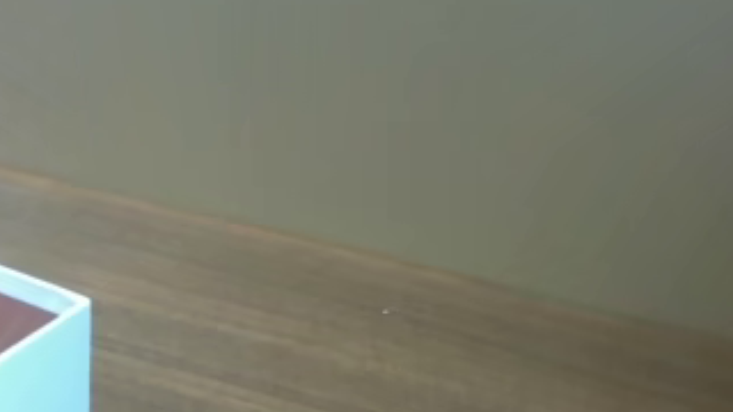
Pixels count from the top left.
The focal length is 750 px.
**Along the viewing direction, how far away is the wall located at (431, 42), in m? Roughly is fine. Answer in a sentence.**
I'd estimate 0.58 meters.

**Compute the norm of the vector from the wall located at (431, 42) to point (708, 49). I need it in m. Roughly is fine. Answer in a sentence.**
My estimate is 0.20 meters.

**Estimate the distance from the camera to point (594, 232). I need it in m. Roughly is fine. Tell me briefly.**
0.60 meters.

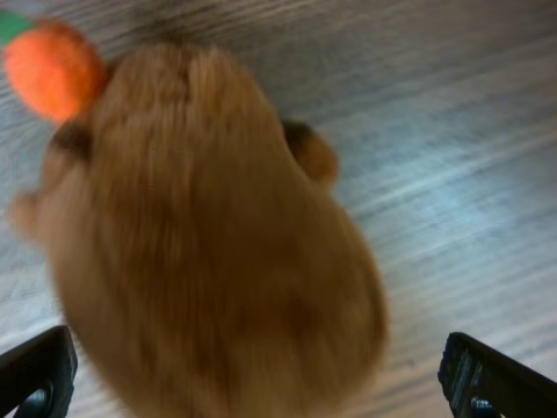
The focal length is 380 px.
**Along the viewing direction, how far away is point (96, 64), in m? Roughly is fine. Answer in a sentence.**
I'd estimate 0.08 meters.

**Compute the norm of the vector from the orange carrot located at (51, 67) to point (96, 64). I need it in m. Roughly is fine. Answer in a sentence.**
My estimate is 0.01 meters.

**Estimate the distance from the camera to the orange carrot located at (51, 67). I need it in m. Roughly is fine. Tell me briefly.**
0.07 meters.

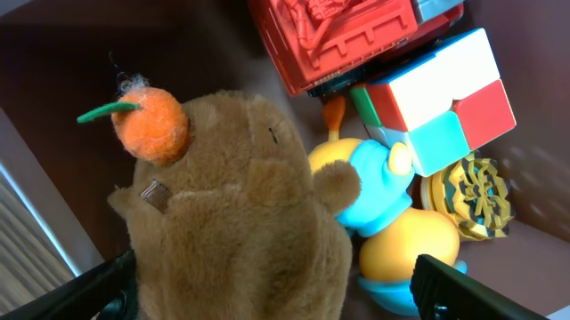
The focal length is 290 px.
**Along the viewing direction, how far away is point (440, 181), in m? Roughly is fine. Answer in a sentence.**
I'd estimate 0.16 meters.

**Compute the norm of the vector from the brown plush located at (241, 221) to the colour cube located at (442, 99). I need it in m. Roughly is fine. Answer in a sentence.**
My estimate is 0.10 meters.

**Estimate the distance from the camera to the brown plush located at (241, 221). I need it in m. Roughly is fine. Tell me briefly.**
0.08 meters.

